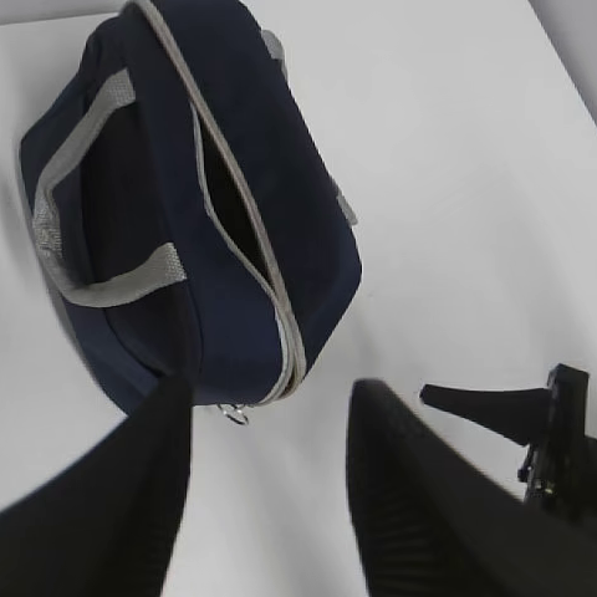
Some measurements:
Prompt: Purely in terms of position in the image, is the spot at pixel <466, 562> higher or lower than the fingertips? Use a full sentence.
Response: In the image, the spot at pixel <466, 562> appears lower than the fingertips.

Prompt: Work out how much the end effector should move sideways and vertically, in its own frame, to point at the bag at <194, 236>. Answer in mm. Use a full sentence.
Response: To line the gripper up with the bag at <194, 236> in its own frame, it should move 40 mm left and 22 mm down.

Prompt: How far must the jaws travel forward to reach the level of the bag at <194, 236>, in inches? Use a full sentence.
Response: In the gripper's forward direction, the gap from the tips to the bag at <194, 236> measures 8.0 in.

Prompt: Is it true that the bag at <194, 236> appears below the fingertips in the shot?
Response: No.

